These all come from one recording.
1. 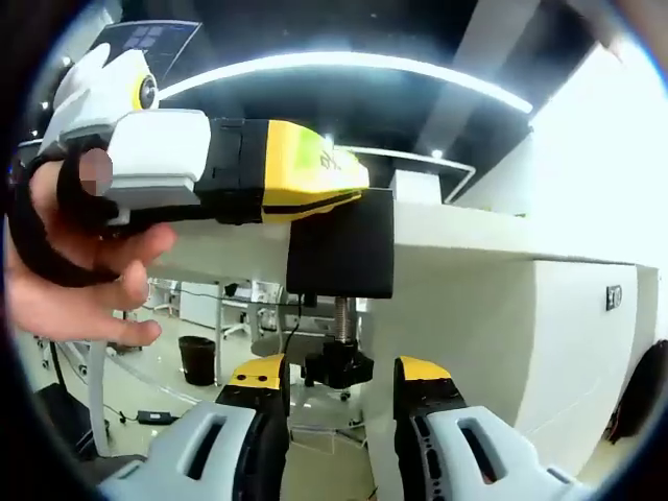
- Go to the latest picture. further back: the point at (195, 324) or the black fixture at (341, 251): the point at (195, 324)
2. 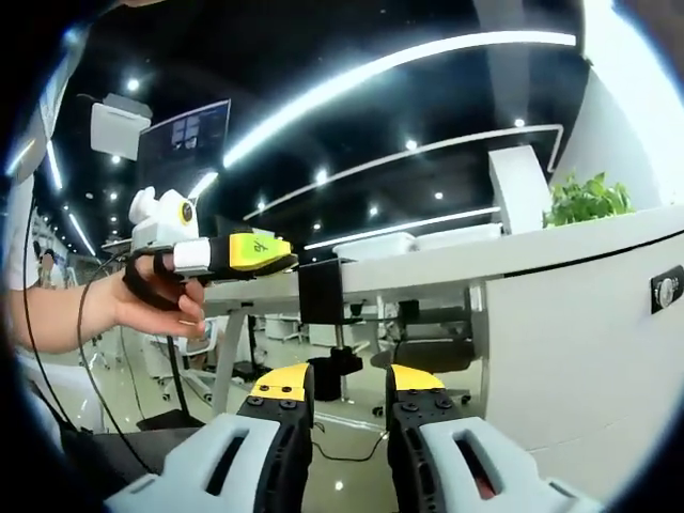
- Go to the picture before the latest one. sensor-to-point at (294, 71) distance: 1.8 m
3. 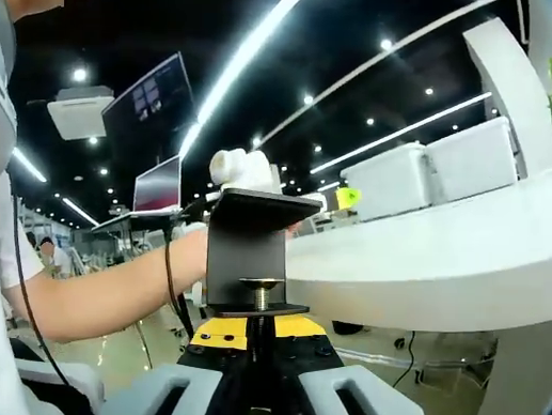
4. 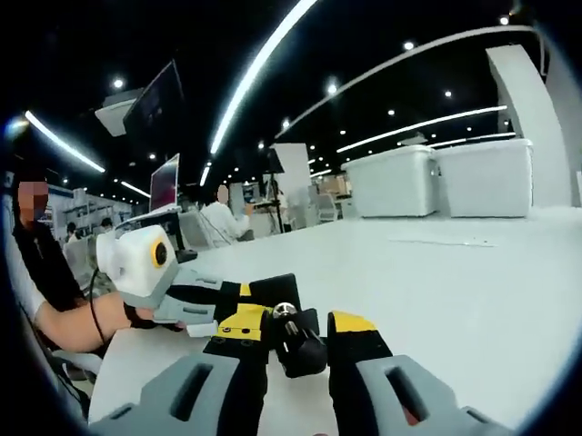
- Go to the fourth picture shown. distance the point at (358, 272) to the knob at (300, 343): 0.2 m
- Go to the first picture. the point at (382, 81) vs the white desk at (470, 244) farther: the point at (382, 81)
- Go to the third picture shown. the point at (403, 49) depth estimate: 2.4 m
